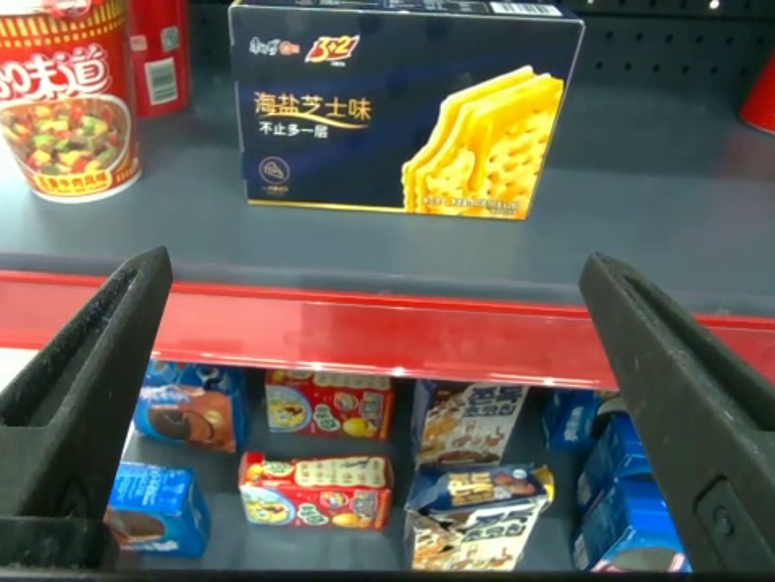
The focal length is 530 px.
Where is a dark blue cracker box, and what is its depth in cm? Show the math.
Location: (404, 109)
Endpoints: (238, 109), (559, 109)
Span in pixels = 559 - 238 = 321 px
Actual span ≈ 15.1 cm
Depth = focal length · actual span / span in pixels = 530 · 15.1 / 321 = 24.9 cm
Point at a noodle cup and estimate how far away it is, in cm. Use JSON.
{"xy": [50, 97], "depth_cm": 25.1}
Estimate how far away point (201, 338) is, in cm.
25.1
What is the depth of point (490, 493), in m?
0.427
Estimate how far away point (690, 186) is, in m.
0.317
